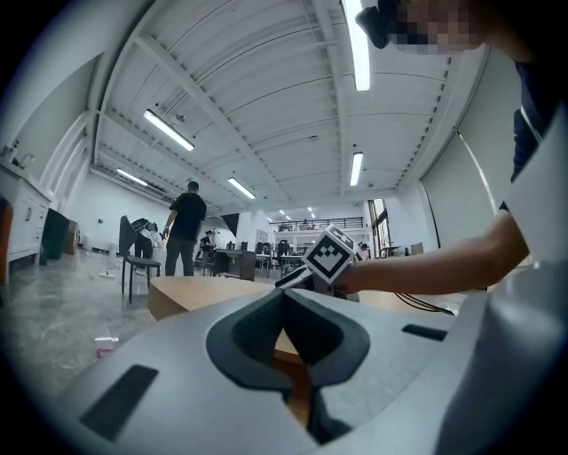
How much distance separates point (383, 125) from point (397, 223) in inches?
129.38

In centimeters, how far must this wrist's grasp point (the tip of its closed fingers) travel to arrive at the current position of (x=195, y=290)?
44.1

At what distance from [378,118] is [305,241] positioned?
12.635 ft

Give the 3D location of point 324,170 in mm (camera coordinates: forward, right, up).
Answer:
(3272, 1084, 1439)

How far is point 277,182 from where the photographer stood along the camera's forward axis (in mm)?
3938

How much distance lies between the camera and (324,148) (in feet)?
8.48

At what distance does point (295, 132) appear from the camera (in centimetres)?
226.2

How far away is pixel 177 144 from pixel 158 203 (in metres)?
3.03

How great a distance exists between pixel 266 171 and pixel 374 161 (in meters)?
2.74

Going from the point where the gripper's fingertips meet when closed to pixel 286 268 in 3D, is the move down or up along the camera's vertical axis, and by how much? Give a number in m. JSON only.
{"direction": "down", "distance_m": 1.335}

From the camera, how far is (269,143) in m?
2.54

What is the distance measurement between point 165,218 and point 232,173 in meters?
3.46

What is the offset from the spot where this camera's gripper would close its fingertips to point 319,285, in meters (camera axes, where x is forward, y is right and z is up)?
(0.115, 0.057, -0.056)

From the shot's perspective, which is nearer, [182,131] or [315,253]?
[315,253]

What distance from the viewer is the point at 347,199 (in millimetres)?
4078

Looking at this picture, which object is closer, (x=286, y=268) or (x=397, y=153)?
(x=397, y=153)

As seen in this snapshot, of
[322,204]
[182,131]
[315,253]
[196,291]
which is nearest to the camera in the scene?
[315,253]

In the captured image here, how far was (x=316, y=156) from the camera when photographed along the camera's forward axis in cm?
284.1

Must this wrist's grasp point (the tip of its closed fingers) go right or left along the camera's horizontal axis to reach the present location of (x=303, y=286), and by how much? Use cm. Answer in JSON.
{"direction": "right", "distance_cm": 3.3}

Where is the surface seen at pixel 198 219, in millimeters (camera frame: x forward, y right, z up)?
(1741, -1215, 76)

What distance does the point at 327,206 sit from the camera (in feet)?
15.43

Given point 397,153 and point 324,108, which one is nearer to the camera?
point 324,108

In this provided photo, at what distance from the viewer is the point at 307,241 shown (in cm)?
451.9

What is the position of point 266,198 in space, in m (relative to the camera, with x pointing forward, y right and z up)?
(4.731, -0.581, 0.956)

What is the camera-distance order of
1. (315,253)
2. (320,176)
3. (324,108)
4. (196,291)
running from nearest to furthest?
(315,253), (196,291), (324,108), (320,176)

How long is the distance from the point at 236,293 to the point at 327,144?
9.823 ft

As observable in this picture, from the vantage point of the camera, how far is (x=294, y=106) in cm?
173.7
